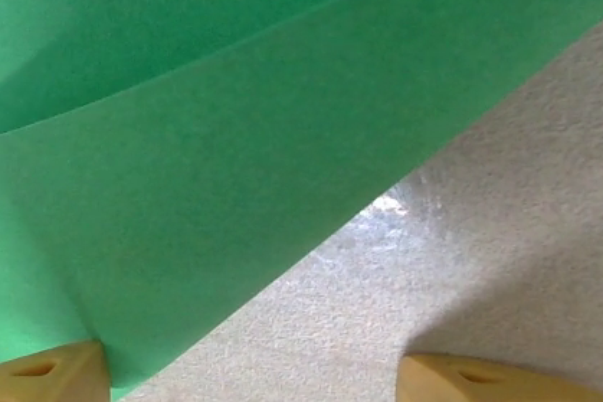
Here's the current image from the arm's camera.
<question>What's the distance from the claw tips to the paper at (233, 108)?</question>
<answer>4.8 cm</answer>
